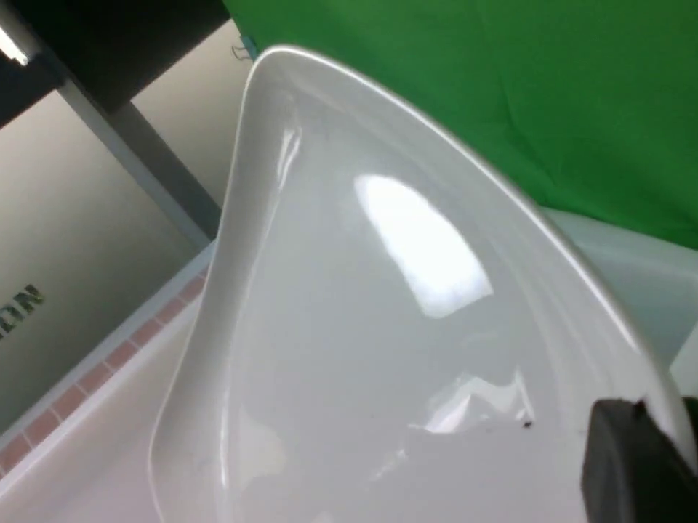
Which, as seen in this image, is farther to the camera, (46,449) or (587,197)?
(46,449)

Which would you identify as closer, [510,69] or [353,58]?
[510,69]

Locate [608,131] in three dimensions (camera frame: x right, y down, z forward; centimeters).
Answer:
(15.2, -7.6, 37.6)

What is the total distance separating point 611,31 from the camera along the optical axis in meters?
0.327

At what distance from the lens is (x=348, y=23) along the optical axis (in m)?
0.499

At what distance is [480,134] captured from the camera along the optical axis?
47.2 cm

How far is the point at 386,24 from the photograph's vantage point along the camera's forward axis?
46.5cm

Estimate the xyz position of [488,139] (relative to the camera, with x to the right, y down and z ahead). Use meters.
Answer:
(0.100, -0.087, 0.468)

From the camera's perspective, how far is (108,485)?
56.9 centimetres

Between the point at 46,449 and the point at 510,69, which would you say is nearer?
the point at 510,69

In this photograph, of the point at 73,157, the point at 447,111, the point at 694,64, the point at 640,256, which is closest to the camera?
the point at 694,64

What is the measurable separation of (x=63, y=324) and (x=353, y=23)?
1.948 feet

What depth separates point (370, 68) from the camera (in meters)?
0.519

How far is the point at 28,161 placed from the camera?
830 millimetres

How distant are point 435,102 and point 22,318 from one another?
63.5 centimetres

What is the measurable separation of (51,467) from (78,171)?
1.428 feet

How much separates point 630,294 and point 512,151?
0.434ft

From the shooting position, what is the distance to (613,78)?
1.139 feet

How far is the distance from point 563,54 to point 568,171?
9.0 cm

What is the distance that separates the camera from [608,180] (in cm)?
40.5

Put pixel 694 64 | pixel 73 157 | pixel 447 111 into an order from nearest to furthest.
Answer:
1. pixel 694 64
2. pixel 447 111
3. pixel 73 157

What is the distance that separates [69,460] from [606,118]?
476mm

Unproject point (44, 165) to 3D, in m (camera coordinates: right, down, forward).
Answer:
(-0.367, -0.116, 0.841)
